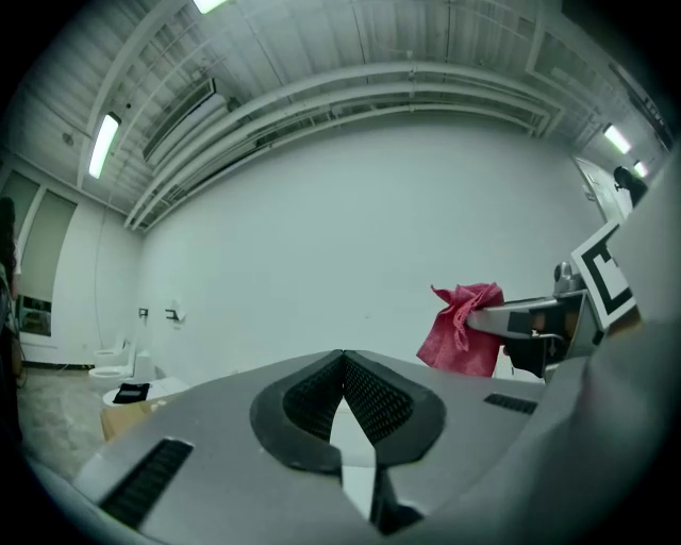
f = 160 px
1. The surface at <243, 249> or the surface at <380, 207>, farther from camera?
surface at <243, 249>
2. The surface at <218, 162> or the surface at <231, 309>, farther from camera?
surface at <218, 162>
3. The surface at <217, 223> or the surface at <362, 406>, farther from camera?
surface at <217, 223>
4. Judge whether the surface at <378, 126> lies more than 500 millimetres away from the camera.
Yep.
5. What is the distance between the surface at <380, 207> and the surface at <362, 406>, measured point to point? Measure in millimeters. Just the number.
983
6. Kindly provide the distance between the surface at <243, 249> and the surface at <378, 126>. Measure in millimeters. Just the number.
1552
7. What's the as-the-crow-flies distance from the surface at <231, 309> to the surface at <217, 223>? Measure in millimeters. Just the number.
866
